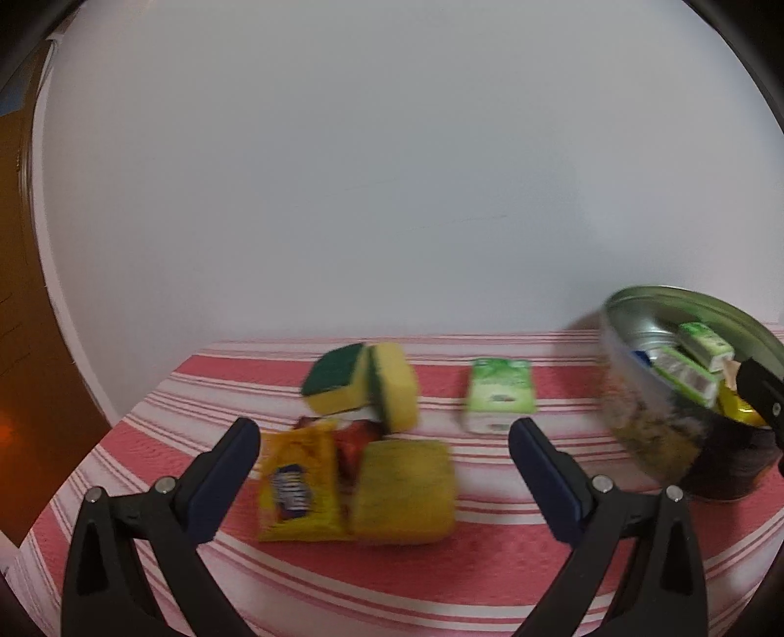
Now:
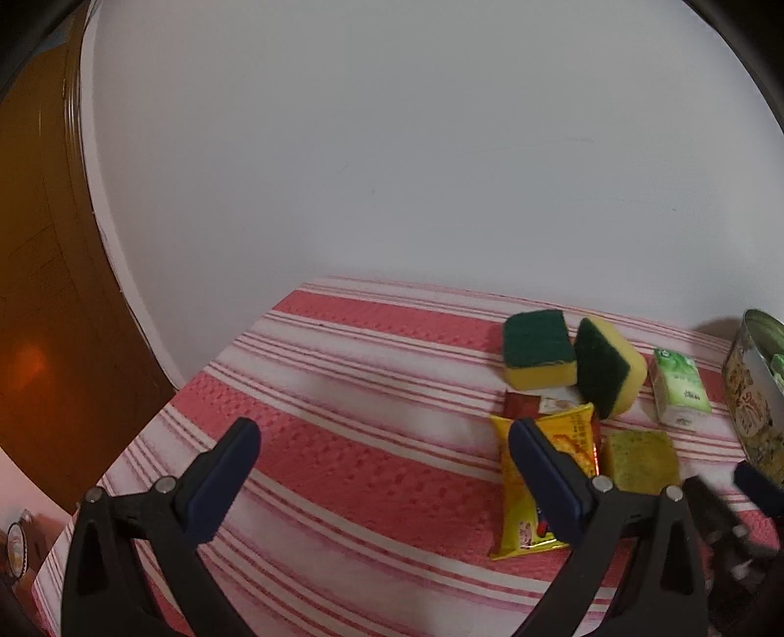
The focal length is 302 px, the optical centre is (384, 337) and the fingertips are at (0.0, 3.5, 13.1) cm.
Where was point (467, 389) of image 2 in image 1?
[280, 418]
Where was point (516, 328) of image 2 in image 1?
[321, 364]
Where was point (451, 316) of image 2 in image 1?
[287, 362]
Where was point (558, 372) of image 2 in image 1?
[340, 396]
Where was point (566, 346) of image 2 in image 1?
[346, 373]
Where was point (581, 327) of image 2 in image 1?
[366, 354]
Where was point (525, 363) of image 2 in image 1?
[311, 391]
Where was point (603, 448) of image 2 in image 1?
[350, 457]
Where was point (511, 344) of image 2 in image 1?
[308, 377]
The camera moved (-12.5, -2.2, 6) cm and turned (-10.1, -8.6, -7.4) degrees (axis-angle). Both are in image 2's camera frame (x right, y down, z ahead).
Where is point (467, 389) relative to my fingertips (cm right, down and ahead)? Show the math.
Match in image 1: (280, 418)
Lens distortion: too large to triangulate
Depth by eye ≈ 22.8 cm
Right of the camera ≈ 6.6 cm
Down from the camera ≈ 4.0 cm
From the fingertips = (right, down, depth) − fingertips = (6.6, 4.0, 22.8) − (0.0, 3.5, 13.1) = (6.6, 0.5, 9.7) cm
Is that point where the fingertips would close? no
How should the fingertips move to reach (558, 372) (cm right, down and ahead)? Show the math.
Match in image 1: (340, 396)
Lens distortion: too large to triangulate
Depth by eye ≈ 18.7 cm
Right of the camera ≈ 12.4 cm
Down from the camera ≈ 2.5 cm
From the fingertips = (right, down, depth) − fingertips = (12.4, 2.5, 18.7) − (0.0, 3.5, 13.1) = (12.4, -1.0, 5.6) cm
Is that point where the fingertips would close? no
